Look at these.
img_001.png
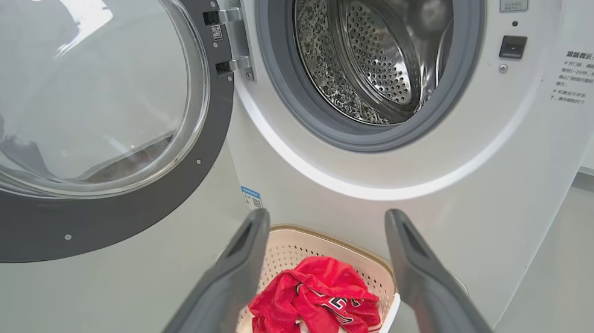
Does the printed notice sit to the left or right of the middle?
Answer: Right.
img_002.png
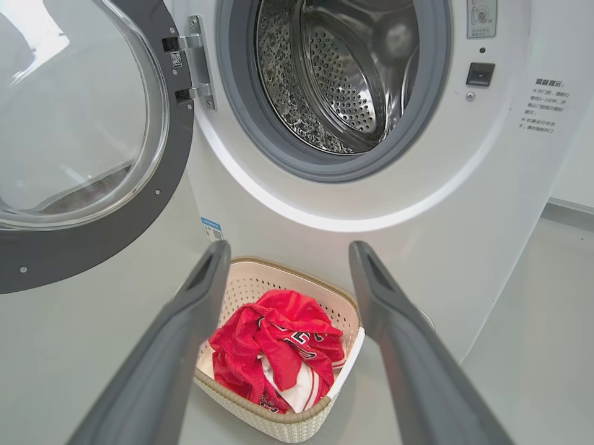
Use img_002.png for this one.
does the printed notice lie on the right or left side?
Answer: Right.
